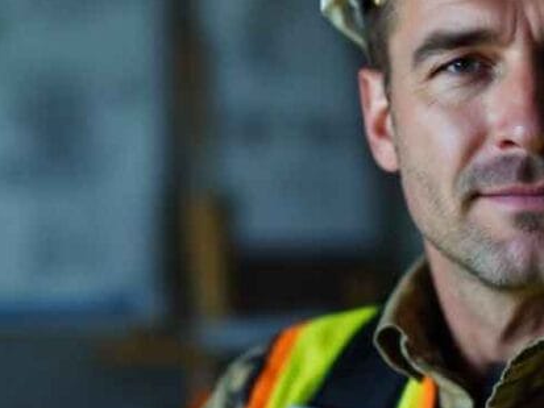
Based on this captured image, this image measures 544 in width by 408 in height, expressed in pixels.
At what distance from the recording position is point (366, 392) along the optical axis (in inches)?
65.7

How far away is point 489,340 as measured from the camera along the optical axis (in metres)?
1.63

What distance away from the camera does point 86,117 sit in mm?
3604

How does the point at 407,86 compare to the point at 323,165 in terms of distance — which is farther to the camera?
the point at 323,165

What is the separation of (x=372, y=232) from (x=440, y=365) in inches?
97.2

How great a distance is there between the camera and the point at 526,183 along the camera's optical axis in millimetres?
1464

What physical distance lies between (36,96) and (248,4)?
22.3 inches

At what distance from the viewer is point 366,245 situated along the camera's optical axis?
4.08 m

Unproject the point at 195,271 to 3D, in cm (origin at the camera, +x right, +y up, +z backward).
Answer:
(-17, -15, -373)

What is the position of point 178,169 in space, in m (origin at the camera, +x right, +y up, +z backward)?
(-0.21, 0.08, -3.73)

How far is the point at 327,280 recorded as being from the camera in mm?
4004

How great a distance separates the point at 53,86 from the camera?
3566 millimetres

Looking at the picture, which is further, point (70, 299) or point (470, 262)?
point (70, 299)

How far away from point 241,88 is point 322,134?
256 millimetres

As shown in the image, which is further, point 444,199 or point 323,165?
point 323,165

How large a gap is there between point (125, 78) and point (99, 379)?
650mm

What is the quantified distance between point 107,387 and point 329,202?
72 cm

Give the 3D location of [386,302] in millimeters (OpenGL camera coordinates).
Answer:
(114, -98, -1708)

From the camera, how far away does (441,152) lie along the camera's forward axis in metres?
1.54

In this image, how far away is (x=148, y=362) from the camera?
3671 millimetres

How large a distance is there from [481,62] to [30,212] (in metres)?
2.14
